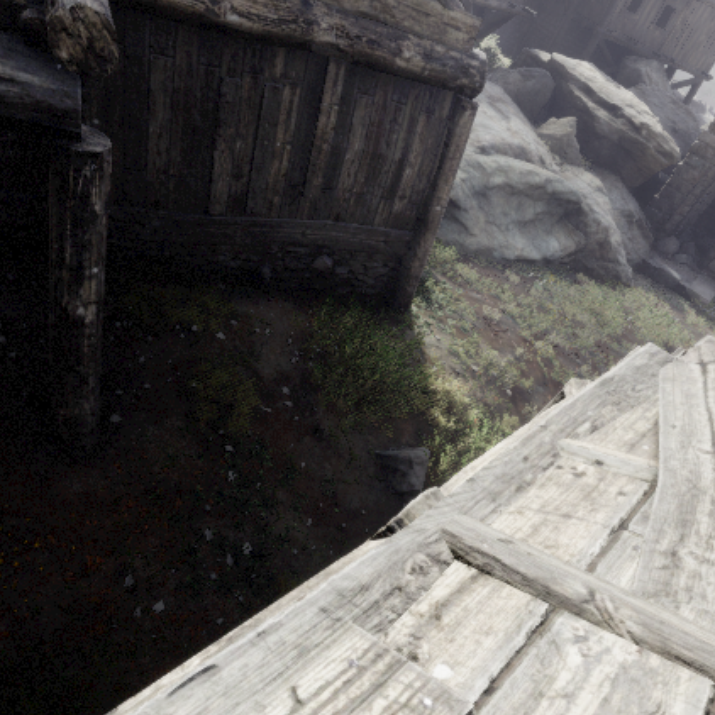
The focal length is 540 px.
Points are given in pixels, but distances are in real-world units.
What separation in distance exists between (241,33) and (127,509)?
5.15 meters

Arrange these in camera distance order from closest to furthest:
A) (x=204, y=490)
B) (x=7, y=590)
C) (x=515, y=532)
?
(x=515, y=532)
(x=7, y=590)
(x=204, y=490)

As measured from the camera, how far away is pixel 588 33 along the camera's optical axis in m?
29.4

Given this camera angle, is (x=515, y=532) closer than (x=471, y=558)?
No

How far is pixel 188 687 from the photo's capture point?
137 cm

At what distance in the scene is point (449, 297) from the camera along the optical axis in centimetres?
1054

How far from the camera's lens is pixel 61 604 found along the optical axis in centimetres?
496

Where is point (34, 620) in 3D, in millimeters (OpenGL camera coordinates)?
(-2867, -2351, -4786)

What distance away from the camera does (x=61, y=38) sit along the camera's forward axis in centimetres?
352

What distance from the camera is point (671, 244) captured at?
66.8 ft

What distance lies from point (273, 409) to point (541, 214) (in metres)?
11.3

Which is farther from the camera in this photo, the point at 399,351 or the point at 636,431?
the point at 399,351

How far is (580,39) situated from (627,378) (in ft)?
108

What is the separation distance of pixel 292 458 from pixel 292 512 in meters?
0.68

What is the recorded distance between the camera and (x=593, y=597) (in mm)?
1640

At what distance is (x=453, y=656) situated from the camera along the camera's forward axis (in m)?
1.53

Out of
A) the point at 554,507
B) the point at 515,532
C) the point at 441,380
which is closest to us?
the point at 515,532

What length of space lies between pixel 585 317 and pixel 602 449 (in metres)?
11.5

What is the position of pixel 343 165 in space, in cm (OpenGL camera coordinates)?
(-19, 253, -727)

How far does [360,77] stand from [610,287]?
12343 mm

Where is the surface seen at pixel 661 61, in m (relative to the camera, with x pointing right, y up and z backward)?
(16.47, 15.93, -29.64)

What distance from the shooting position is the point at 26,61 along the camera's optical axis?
3606 mm

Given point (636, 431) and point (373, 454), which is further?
point (373, 454)
